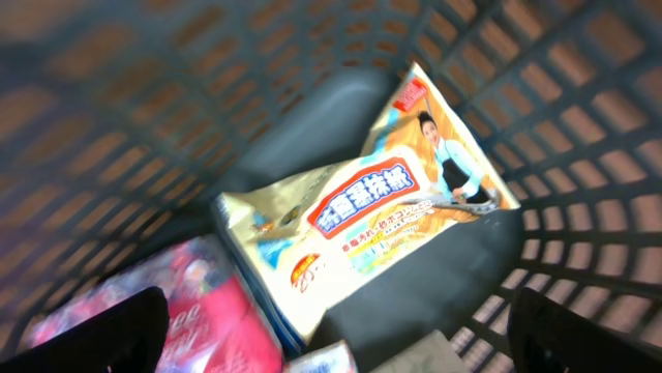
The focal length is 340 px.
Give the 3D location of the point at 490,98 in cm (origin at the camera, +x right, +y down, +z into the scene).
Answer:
(11.1, -6.2, 23.5)

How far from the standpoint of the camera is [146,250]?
269 millimetres

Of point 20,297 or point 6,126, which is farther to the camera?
point 20,297

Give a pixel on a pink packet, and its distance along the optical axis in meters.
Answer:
(197,310), 0.226 meters

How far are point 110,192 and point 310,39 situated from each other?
15.5 centimetres

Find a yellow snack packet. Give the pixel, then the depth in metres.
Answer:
(383, 211), 0.252 metres

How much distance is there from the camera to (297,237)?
255mm

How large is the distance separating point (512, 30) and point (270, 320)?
25.2 centimetres

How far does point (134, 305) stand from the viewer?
82 mm

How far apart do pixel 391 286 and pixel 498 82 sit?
0.18 meters

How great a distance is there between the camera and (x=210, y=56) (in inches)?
6.67

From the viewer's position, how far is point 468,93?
24.9cm

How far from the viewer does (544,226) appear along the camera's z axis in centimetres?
26.7

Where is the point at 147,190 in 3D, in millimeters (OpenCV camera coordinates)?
(-121, 2, 217)

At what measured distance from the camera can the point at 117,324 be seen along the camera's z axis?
0.07 meters

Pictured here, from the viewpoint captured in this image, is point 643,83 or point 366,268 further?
point 366,268

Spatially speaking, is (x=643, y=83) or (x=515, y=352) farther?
(x=643, y=83)

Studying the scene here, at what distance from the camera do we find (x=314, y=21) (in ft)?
0.69

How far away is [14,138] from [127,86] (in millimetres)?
45
